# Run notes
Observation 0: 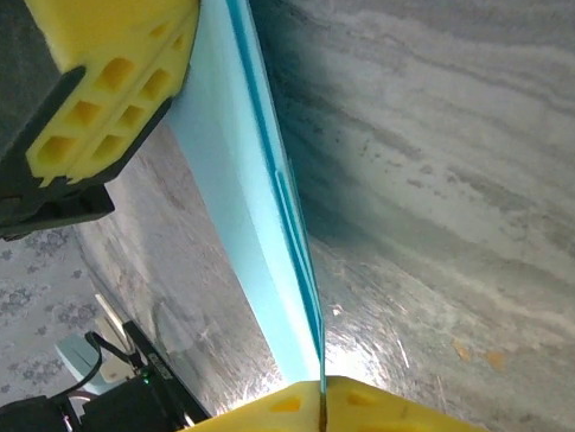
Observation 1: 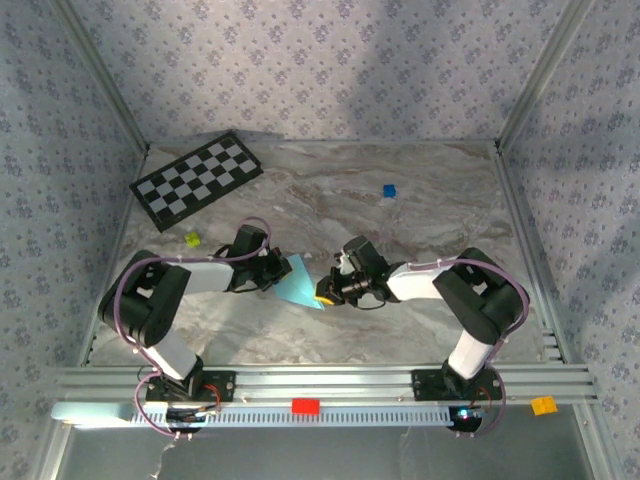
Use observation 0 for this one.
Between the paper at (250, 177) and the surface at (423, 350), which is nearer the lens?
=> The surface at (423, 350) is closest.
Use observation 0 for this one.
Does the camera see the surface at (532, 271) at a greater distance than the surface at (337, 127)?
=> no
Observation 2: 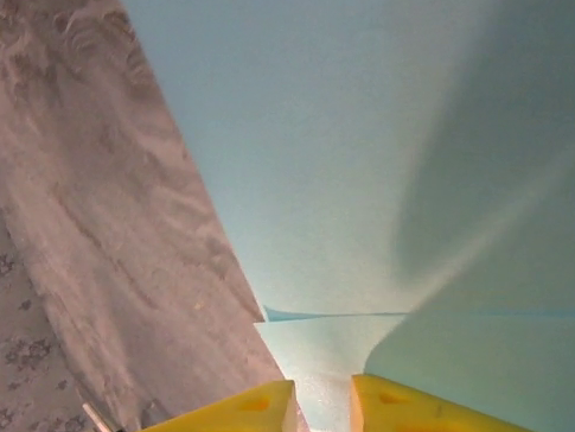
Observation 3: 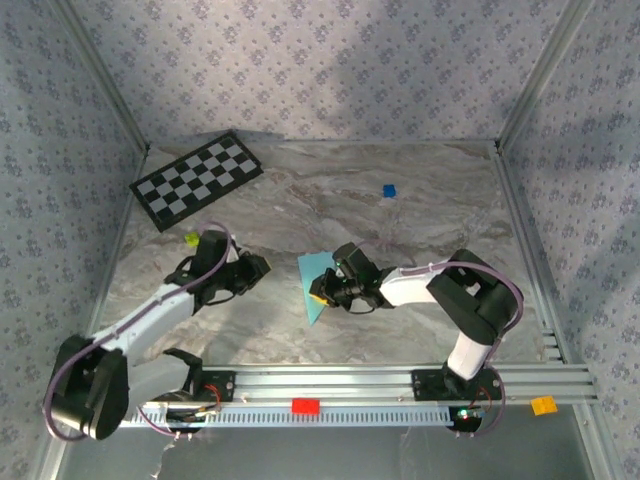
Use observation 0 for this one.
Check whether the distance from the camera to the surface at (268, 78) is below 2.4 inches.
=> no
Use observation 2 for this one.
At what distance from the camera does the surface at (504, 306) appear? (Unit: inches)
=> Depth: 2.4 inches.
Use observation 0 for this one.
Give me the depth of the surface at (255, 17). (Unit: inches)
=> Approximately 4.2 inches.
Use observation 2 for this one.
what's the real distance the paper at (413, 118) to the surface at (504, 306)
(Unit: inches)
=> My estimate is 1.1 inches.
